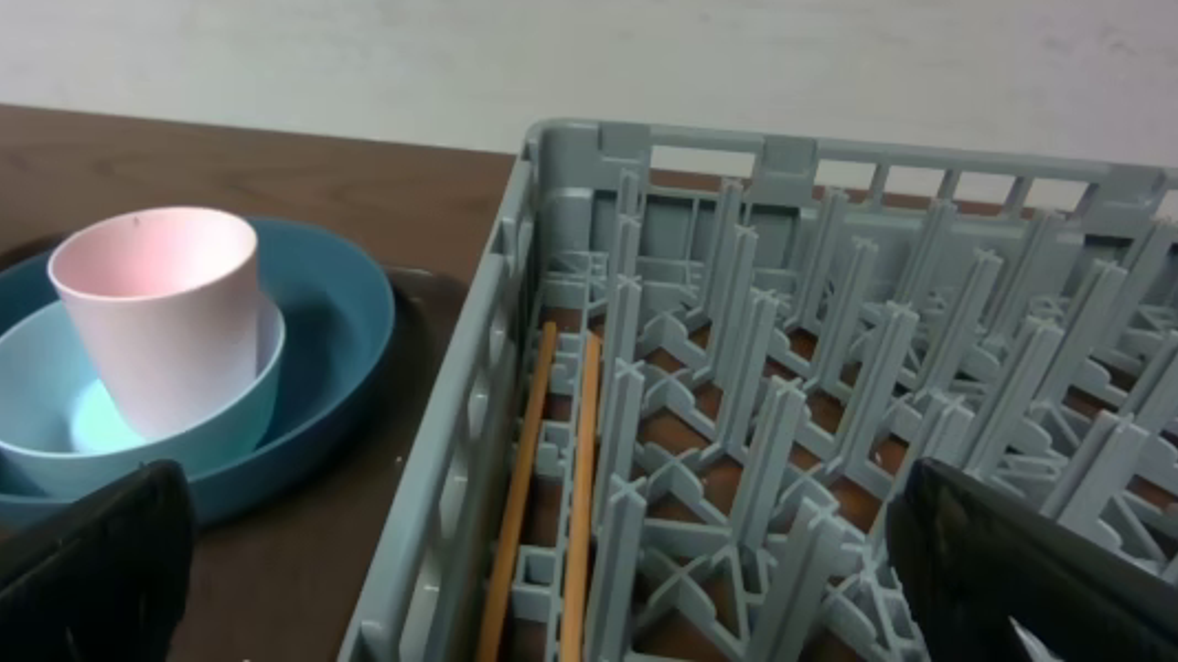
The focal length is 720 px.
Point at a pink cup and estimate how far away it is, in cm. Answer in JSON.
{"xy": [153, 274], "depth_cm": 31.4}
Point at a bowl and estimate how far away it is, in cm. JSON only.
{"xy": [40, 409], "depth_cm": 30.4}
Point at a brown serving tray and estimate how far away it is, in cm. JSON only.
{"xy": [281, 559], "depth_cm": 27.0}
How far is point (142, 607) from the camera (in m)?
0.084
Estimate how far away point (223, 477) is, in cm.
25.2
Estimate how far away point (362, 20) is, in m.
0.587
